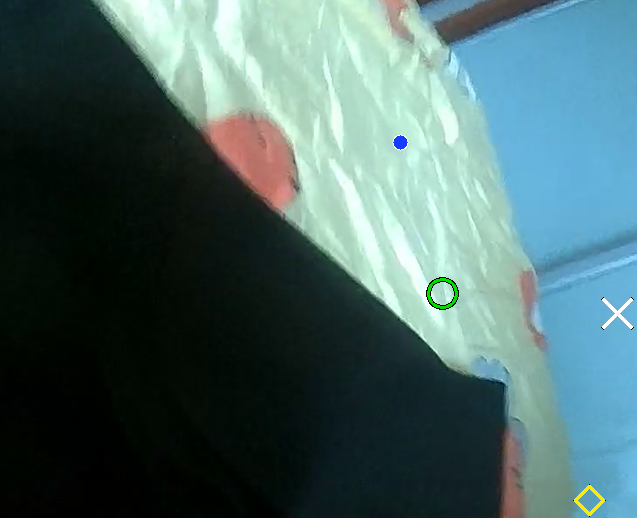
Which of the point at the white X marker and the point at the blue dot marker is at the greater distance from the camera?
The point at the white X marker is farther.

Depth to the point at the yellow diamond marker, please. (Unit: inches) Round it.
I'd say 31 inches.

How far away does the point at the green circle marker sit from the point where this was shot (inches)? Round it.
The depth is 15 inches.

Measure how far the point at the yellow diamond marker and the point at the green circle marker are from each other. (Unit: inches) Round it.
23 inches

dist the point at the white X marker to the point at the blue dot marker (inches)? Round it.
My estimate is 26 inches.

